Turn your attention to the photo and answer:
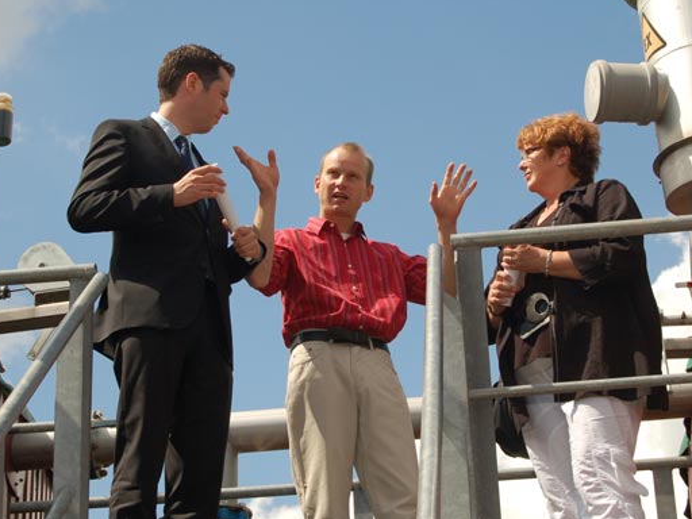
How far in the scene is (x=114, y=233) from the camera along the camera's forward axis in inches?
196

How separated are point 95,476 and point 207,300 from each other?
3970mm

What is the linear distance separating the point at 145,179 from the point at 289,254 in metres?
0.76

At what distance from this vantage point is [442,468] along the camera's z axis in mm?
4443

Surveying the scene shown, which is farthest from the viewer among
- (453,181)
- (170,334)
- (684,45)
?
(684,45)

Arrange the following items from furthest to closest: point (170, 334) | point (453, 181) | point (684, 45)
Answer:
point (684, 45) → point (453, 181) → point (170, 334)

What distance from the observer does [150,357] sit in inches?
182

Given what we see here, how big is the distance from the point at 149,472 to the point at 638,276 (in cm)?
190

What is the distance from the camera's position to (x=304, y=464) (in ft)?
16.7

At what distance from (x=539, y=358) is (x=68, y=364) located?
67.0 inches

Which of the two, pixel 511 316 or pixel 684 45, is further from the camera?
pixel 684 45

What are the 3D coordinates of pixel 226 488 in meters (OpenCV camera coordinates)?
(-0.59, 1.14, 6.73)

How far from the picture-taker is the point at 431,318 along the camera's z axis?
441 centimetres

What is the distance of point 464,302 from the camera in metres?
4.86

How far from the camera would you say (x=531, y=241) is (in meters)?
4.72

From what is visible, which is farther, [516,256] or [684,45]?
[684,45]

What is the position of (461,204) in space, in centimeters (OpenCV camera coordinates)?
(47, -22, 553)

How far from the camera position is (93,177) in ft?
16.1

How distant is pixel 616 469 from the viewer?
4.57 metres

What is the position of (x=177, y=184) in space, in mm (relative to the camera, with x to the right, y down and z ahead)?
(-598, -267, 4815)

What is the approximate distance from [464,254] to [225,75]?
1.25 metres

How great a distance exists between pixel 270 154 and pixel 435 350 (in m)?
1.38
